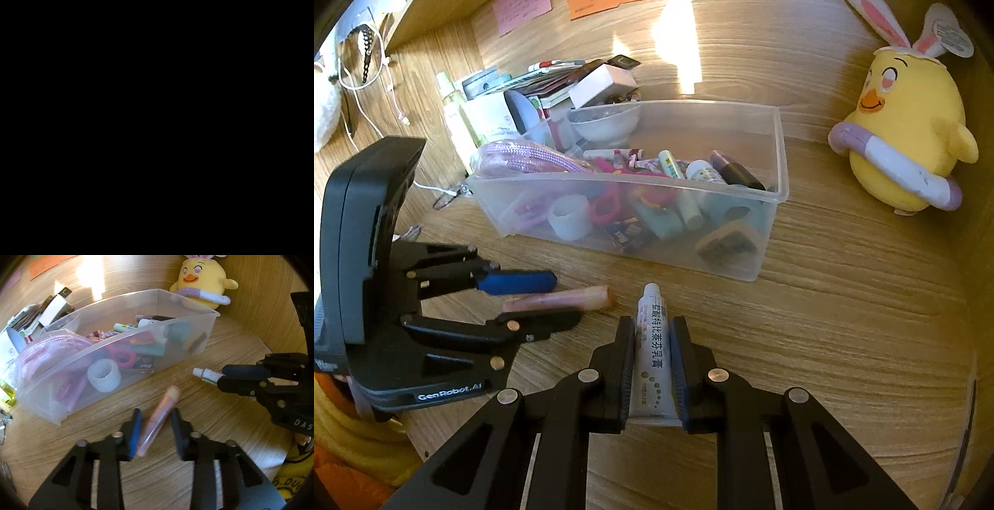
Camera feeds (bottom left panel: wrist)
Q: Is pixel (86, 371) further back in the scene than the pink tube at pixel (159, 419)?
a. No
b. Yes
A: a
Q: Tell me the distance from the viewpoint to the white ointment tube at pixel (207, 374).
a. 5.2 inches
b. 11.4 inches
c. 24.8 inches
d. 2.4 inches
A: a
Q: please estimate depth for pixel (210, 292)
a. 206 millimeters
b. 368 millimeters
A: a
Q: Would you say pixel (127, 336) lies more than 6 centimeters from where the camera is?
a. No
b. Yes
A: b
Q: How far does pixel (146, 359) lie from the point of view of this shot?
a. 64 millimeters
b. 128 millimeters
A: b
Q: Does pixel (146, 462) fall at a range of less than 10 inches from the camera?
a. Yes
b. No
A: a
